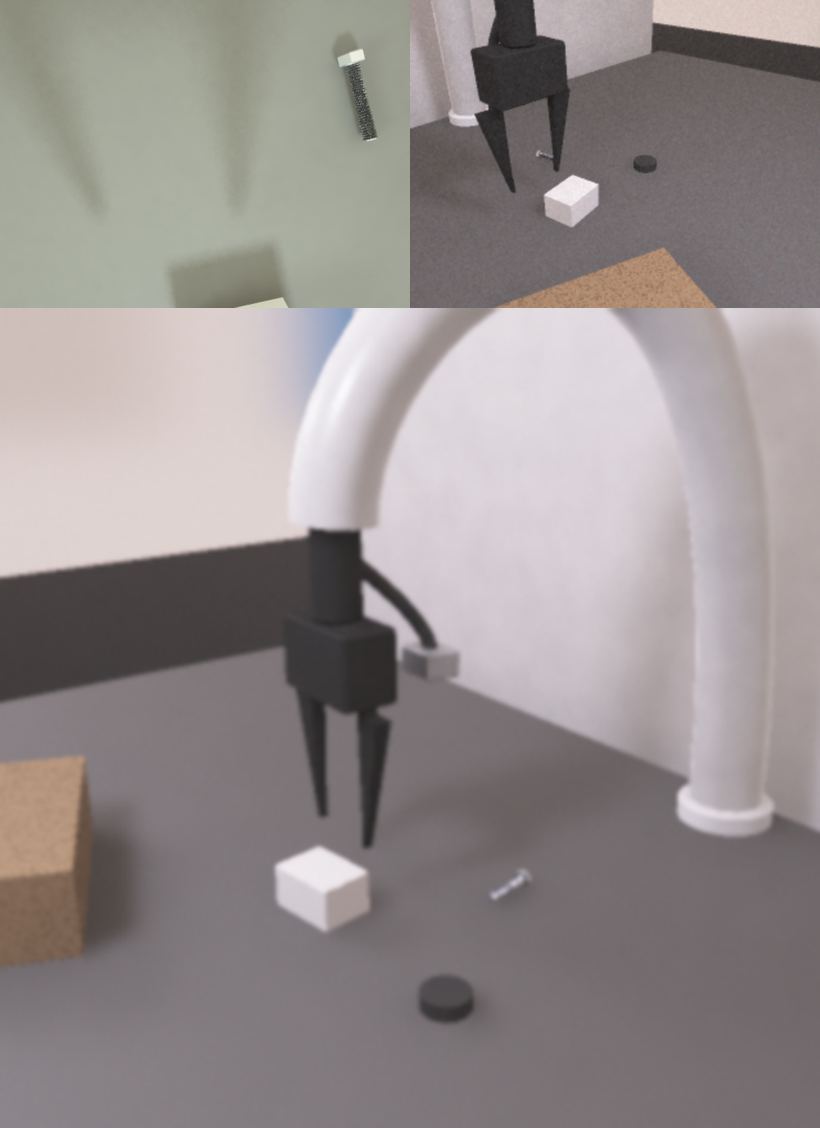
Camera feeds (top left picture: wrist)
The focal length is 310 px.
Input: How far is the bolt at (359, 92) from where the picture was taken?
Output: Estimated at 168 mm.
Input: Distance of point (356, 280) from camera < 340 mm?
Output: yep
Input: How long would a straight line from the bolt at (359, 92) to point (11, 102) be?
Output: My estimate is 191 mm.
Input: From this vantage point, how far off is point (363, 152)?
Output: Approximately 179 mm.
